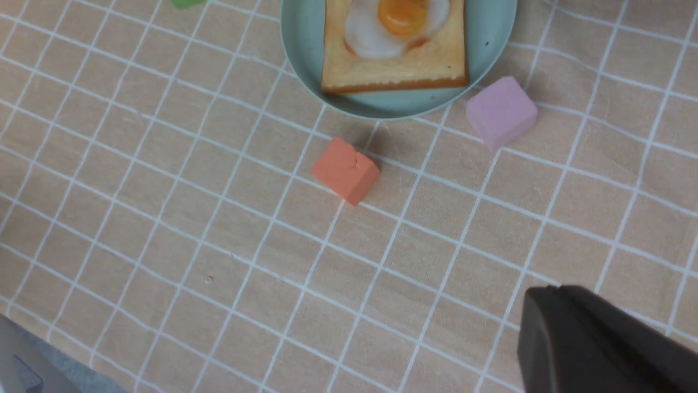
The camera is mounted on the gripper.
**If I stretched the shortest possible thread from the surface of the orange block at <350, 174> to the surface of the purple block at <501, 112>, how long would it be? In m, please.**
0.074

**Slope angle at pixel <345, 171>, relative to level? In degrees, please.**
3

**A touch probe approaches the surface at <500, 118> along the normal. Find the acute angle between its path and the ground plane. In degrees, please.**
88

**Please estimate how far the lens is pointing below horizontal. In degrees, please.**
72

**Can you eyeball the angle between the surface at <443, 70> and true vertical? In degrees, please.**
89

